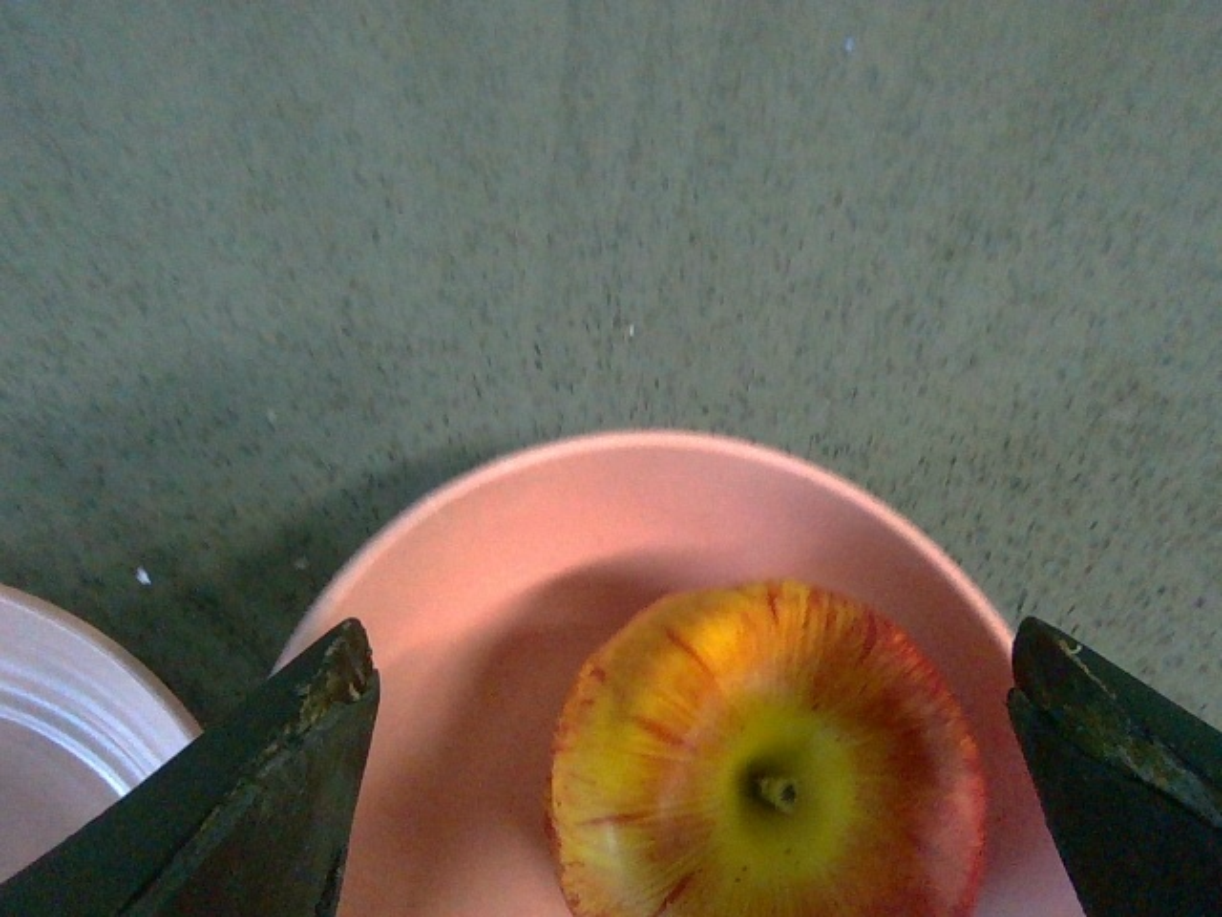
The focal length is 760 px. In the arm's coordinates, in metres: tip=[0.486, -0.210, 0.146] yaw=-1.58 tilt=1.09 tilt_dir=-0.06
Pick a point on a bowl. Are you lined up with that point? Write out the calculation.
Bowl: pixel (480, 595)
Where the gripper would land if it went straight down: (654, 668)
Gap right in the picture ≈ -0.028 m
Gap up in the picture ≈ 0.022 m
Picture right, in the arm's axes = (cos(yaw), sin(yaw)) = (cos(-1.58), sin(-1.58)) = (-0.009, -1.000)
Picture up, in the arm's axes = (-sin(yaw), cos(yaw)) = (1.000, -0.009)
Move = gap right · picture right + gap up · picture up = -0.028 · (-0.009, -1.000) + 0.022 · (1.000, -0.009) = (0.022, 0.028) m
Goal = tip + move = (0.486, -0.210) + (0.022, 0.028) = (0.508, -0.182) m
Length of the move = √(0.022² + 0.028²) = 0.036 m
Lined up (within 0.02 m)? 0.036 ≥ 0.02, so no
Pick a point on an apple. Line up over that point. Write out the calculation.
Apple: pixel (768, 755)
Where the gripper would land if it went straight down: (654, 668)
Gap right in the picture ≈ 0.017 m
Gap up in the picture ≈ -0.013 m
Picture right, in the arm's axes = (cos(yaw), sin(yaw)) = (cos(-1.58), sin(-1.58)) = (-0.009, -1.000)
Picture up, in the arm's axes = (-sin(yaw), cos(yaw)) = (1.000, -0.009)
Move = gap right · picture right + gap up · picture up = 0.017 · (-0.009, -1.000) + (-0.013) · (1.000, -0.009) = (-0.013, -0.017) m
Goal = tip + move = (0.486, -0.210) + (-0.013, -0.017) = (0.473, -0.227) m
Length of the move = √((-0.013)² + (-0.017)²) = 0.021 m
Lined up before moving (within 0.02 m)? 0.021 ≥ 0.02, so no
